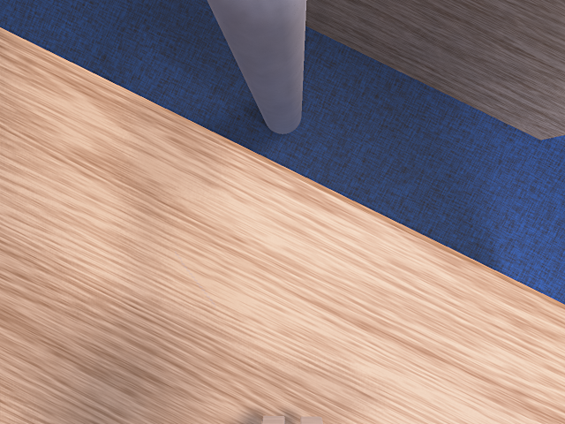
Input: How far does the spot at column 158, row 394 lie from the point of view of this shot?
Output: Approx. 16.4 centimeters
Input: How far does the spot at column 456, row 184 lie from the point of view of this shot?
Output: Approx. 95.5 centimeters
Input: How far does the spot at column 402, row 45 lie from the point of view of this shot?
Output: Approx. 81.4 centimeters
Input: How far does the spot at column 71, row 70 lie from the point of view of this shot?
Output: Approx. 15.9 centimeters
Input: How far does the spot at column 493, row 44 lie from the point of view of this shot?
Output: Approx. 66.1 centimeters
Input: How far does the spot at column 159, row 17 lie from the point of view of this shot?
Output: Approx. 96.1 centimeters
